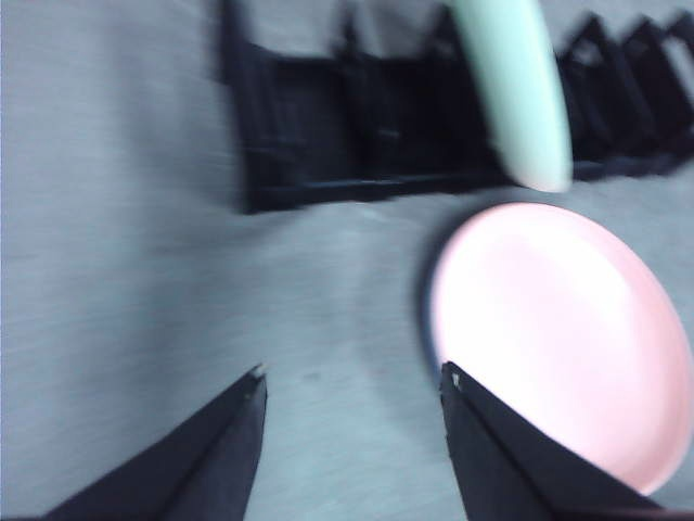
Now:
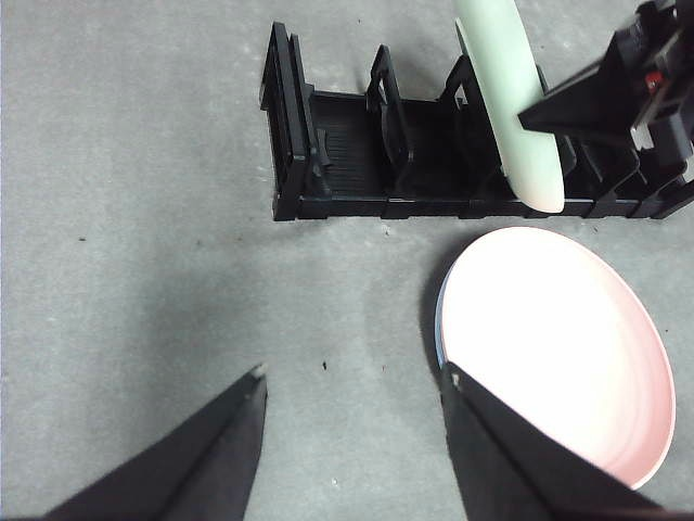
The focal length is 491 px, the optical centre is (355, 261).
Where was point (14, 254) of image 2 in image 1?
out of view
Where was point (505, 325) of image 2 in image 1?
[507, 311]
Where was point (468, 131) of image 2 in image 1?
[457, 94]
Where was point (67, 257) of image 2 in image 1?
[5, 282]
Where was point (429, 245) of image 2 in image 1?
[420, 229]
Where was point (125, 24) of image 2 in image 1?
out of view
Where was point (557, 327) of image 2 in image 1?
[563, 308]
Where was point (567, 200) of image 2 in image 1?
[569, 164]
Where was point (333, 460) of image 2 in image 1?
[327, 483]
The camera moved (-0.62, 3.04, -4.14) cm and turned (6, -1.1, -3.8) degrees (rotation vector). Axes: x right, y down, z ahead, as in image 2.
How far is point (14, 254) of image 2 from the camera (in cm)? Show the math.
Match in image 1: out of view, so can't triangulate
Depth by eye ≈ 31.0 cm
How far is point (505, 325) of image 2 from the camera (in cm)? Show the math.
Match in image 1: (507, 311)
Lens distortion: small
Without the rotation = (507, 311) rotated by (-6, 1.1, 3.8) degrees = (515, 375)
Parallax in y = 375 - 325 = 50 px
Pixels from centre = 375 - 261 = 114 px
Depth = (focal length · move down - pixels from centre · move ahead) / parallax = (491 · 3.04 - 114 · (-4.14)) / 50 = (1492.64 - (-471.96)) / 50 = 1964.6 / 50 = 39.3 cm
